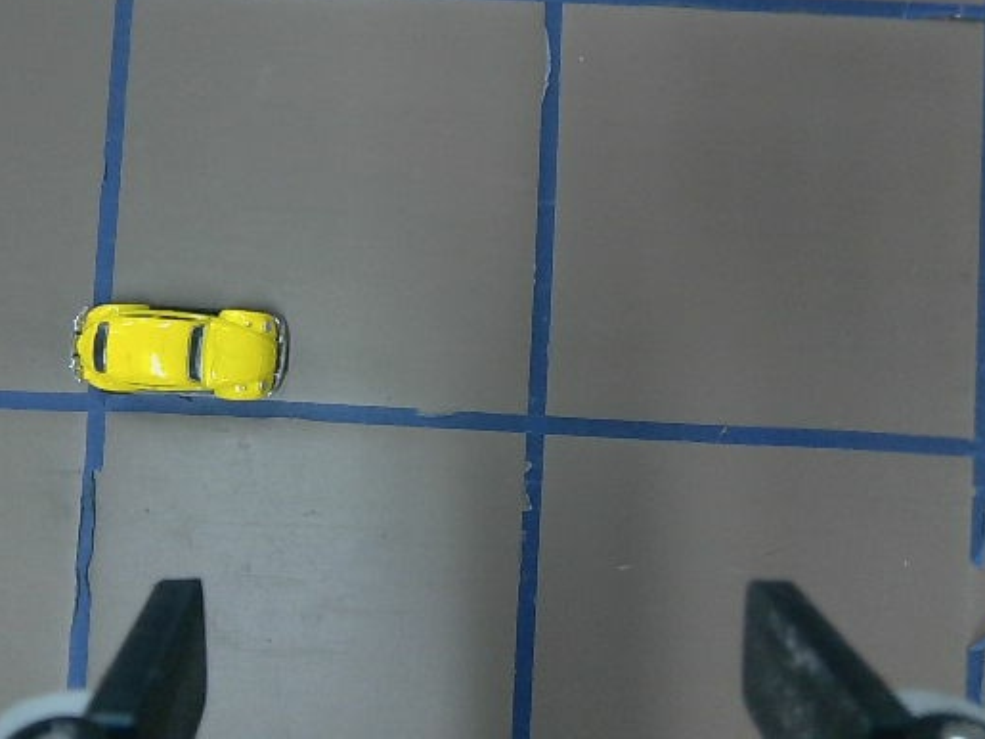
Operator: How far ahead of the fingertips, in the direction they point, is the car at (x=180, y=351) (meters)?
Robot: 0.292m
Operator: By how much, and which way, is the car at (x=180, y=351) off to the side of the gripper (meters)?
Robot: Left 0.126m
